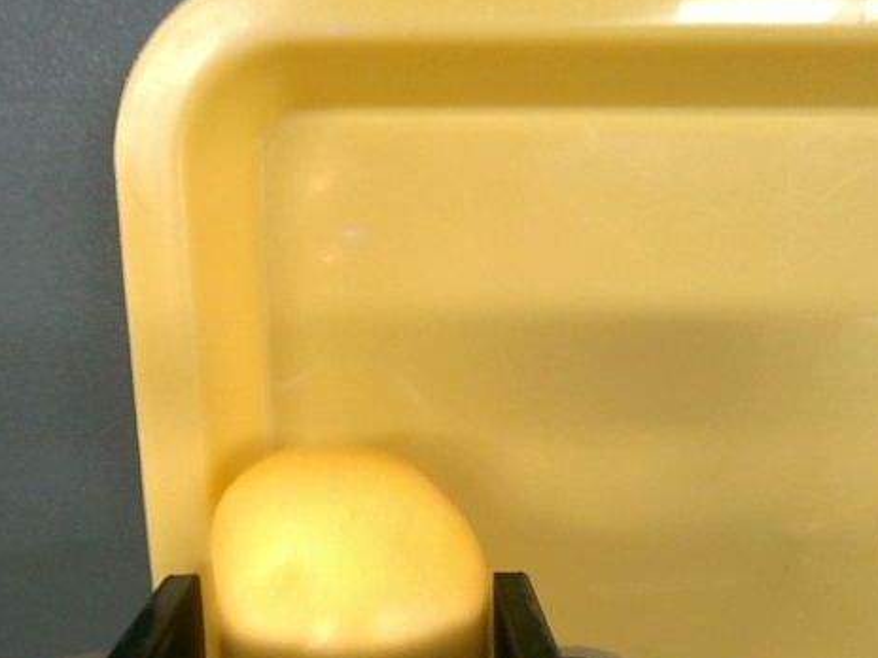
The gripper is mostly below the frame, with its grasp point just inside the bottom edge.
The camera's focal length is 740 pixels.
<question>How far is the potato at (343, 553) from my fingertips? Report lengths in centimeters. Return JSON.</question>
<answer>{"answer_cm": 3.8}</answer>
